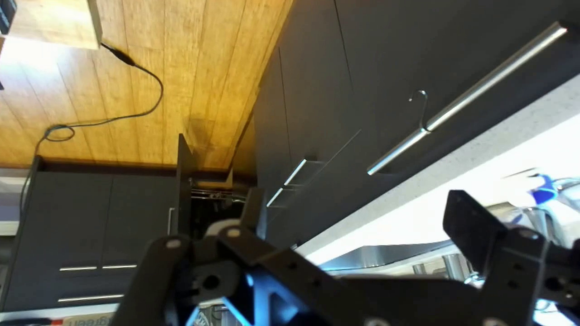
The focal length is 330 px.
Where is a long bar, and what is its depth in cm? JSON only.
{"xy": [469, 97], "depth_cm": 41.9}
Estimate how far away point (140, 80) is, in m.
1.511
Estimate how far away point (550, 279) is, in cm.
11.3
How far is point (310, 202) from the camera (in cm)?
88.8
